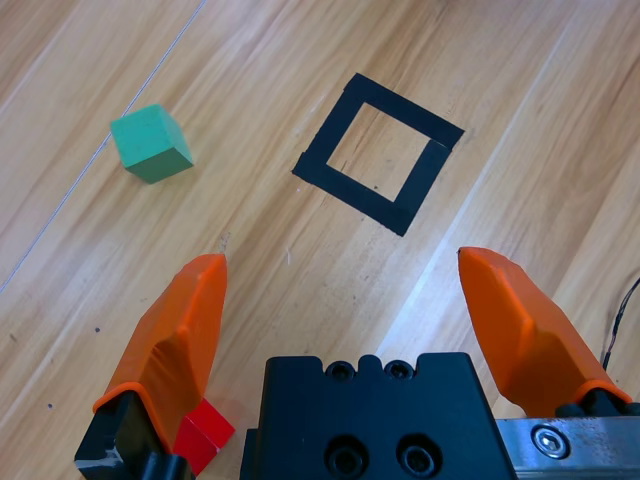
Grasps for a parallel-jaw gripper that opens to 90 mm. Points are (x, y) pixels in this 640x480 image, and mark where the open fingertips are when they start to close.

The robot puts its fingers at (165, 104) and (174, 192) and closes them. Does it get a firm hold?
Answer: Yes

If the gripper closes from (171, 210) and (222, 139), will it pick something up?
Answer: No

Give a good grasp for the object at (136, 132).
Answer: [[137, 187], [187, 118]]

